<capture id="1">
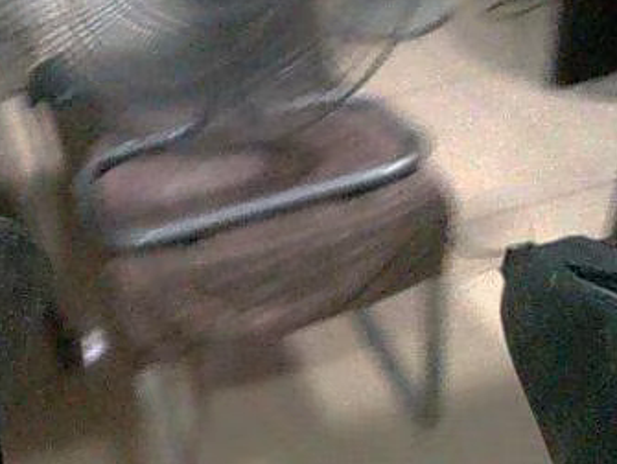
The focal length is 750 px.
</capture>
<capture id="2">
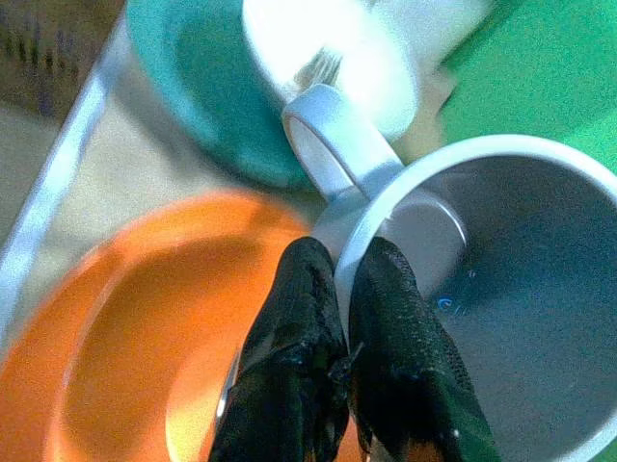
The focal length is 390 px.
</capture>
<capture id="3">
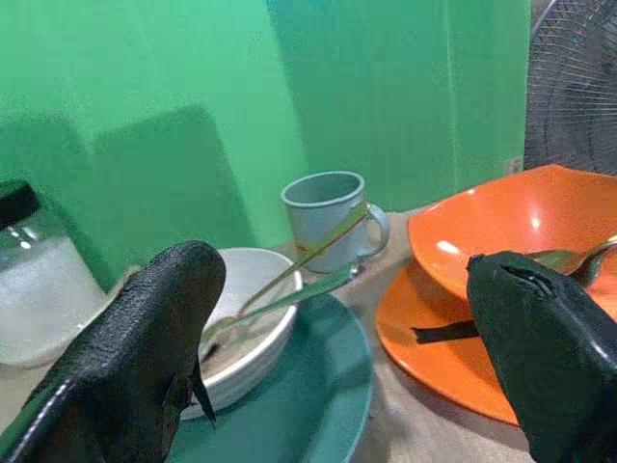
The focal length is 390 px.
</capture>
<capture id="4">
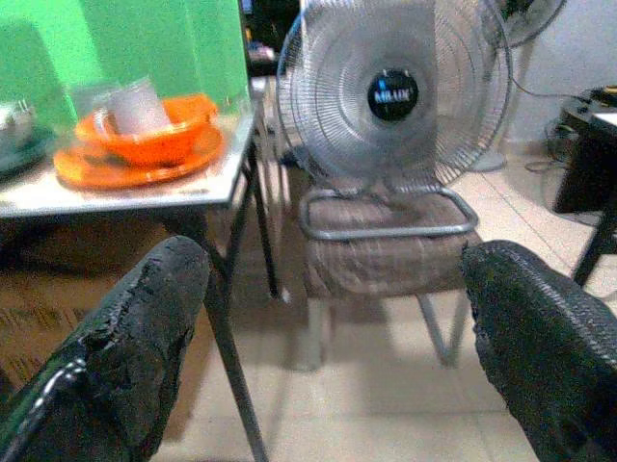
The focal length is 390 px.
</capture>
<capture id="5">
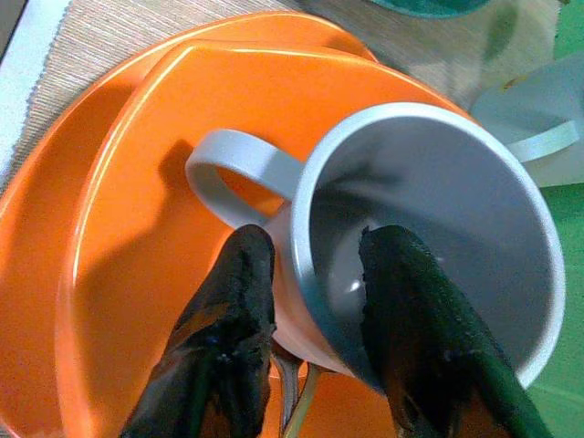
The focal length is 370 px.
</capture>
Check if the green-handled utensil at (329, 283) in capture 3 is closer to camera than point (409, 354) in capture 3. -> yes
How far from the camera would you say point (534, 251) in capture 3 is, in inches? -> Seen from the camera, point (534, 251) in capture 3 lies at a depth of 12.3 in.
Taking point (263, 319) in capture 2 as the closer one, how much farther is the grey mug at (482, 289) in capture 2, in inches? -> From the camera, the grey mug at (482, 289) in capture 2 is more distant than point (263, 319) in capture 2 by 3.0 in.
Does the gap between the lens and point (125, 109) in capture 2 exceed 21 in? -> no
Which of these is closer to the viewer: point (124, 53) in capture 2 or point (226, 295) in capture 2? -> Measured from the camera, the closer of point (124, 53) in capture 2 and point (226, 295) in capture 2 is point (226, 295) in capture 2.
